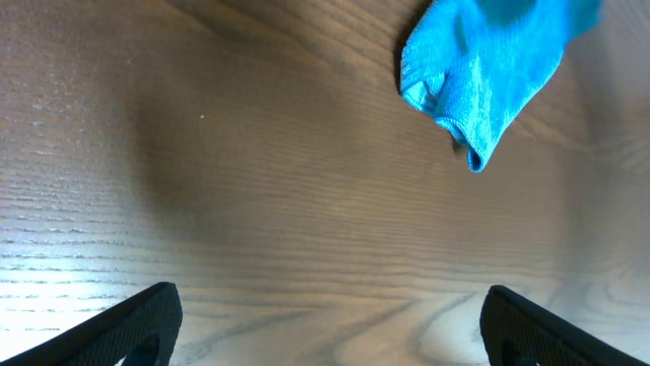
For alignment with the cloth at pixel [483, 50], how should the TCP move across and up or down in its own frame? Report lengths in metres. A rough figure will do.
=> Move the gripper 0.15 m to the right and 0.05 m up.
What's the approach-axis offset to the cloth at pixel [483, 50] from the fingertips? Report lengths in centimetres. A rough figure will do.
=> Looks like 27 cm.
